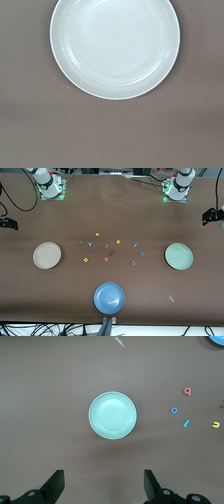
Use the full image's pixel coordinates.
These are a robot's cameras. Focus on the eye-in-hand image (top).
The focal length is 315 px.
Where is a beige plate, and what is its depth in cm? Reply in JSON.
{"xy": [114, 35], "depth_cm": 50.0}
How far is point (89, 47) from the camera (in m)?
0.50
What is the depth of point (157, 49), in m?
0.50
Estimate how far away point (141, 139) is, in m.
0.56
